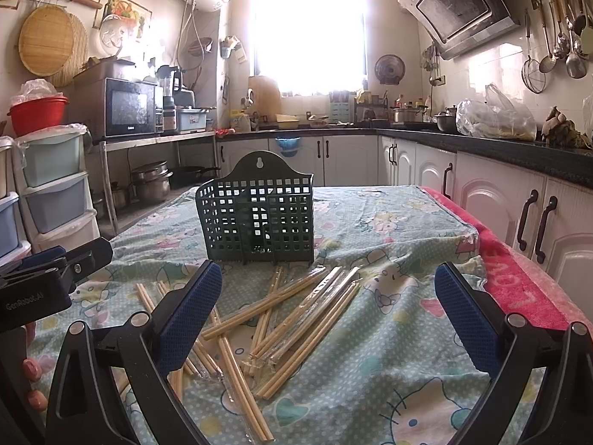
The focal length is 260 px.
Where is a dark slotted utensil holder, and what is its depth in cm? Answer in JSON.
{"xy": [256, 212], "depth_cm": 37.3}
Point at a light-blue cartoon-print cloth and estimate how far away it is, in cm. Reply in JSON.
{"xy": [386, 388], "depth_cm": 15.6}
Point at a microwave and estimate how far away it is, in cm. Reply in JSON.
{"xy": [113, 108], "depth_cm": 79.9}
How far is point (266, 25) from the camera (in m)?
2.301
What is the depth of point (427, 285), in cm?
30.2
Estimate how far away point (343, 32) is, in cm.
231.7
